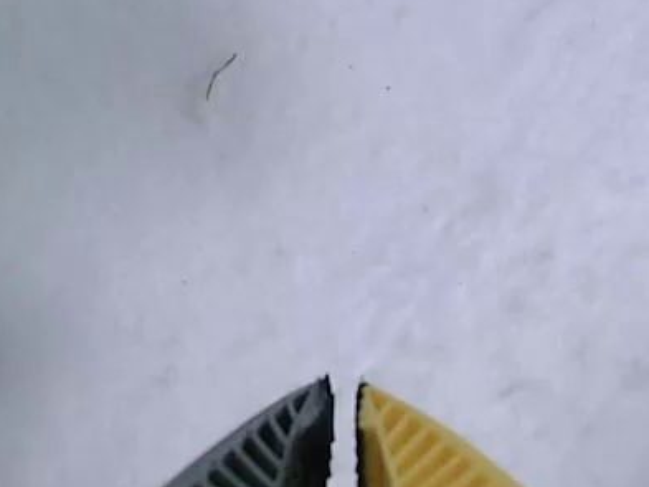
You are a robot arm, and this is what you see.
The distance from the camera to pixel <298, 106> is 21.3 cm.
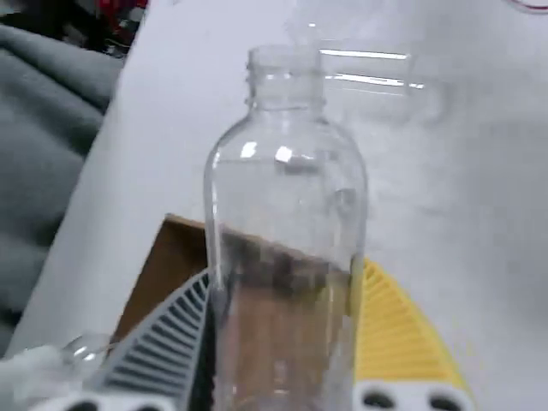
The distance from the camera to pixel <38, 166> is 47.3 cm.
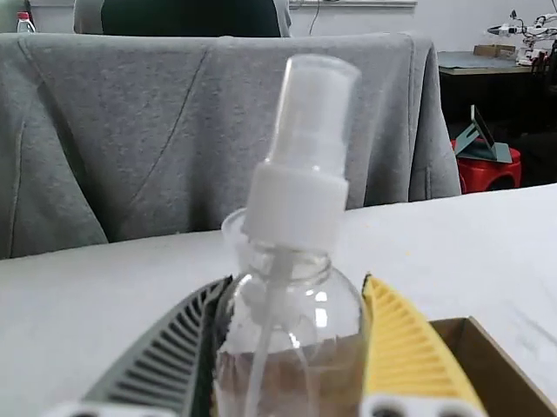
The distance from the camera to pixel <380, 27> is 223.0 cm.
